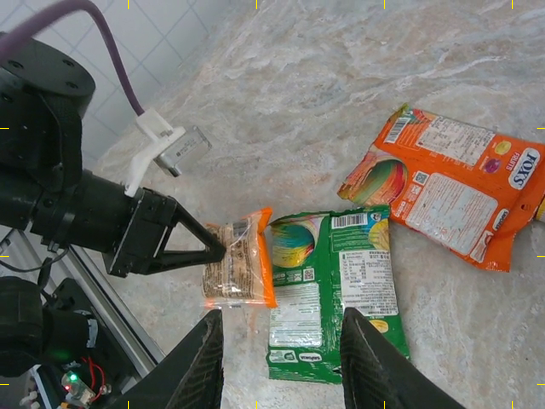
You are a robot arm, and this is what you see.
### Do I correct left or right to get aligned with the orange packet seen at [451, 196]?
right

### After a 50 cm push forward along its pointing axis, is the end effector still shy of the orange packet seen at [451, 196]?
no

